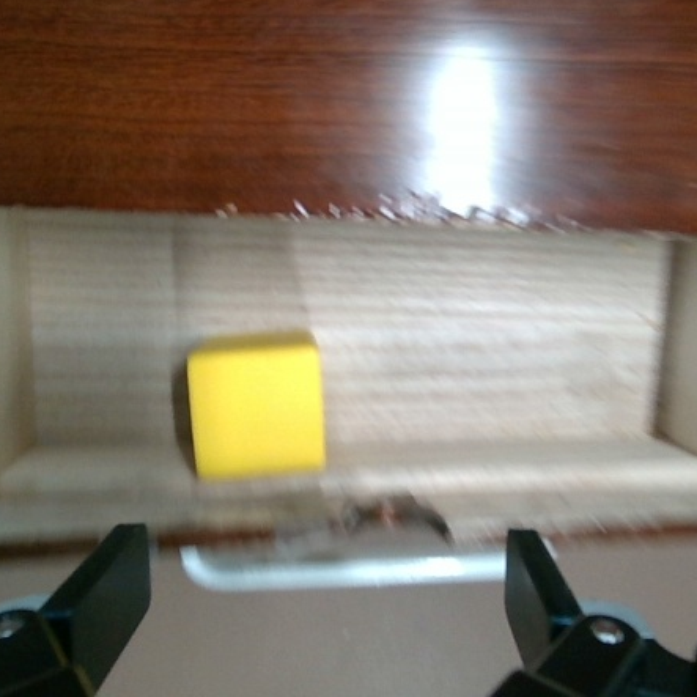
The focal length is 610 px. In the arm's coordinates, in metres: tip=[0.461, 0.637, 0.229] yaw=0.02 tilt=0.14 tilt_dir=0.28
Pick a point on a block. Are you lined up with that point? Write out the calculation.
Block: at (255, 408)
Spot straight below the gripper: (317, 456)
Error right in the picture ≈ -0.024 m
Error up in the picture ≈ 0.020 m
Picture right, in the arm's axes = (cos(yaw), sin(yaw)) = (cos(0.02), sin(0.02)) = (1.000, 0.020)
Picture up, in the arm's axes = (-sin(yaw), cos(yaw)) = (-0.020, 1.000)
Move = error right × picture right + error up × picture up = -0.024 × (1.000, 0.020) + 0.020 × (-0.020, 1.000) = (-0.024, 0.020) m
Target = tip + move = (0.461, 0.637) + (-0.024, 0.020) = (0.437, 0.657) m
Distance to move = √((-0.024)² + 0.020²) = 0.031 m
Lined up (within 0.02 m)? 0.031 ≥ 0.02, so no
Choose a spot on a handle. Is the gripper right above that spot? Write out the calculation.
Handle: at (337, 568)
Spot straight below the gripper: (317, 456)
Error right in the picture ≈ 0.008 m
Error up in the picture ≈ -0.052 m
Picture right, in the arm's axes = (cos(yaw), sin(yaw)) = (cos(0.02), sin(0.02)) = (1.000, 0.020)
Picture up, in the arm's axes = (-sin(yaw), cos(yaw)) = (-0.020, 1.000)
Move = error right × picture right + error up × picture up = 0.008 × (1.000, 0.020) + (-0.052) × (-0.020, 1.000) = (0.009, -0.052) m
Target = tip + move = (0.461, 0.637) + (0.009, -0.052) = (0.470, 0.585) m
Distance to move = √(0.009² + (-0.052)²) = 0.053 m
Lined up (within 0.02 m)? 0.053 ≥ 0.02, so no
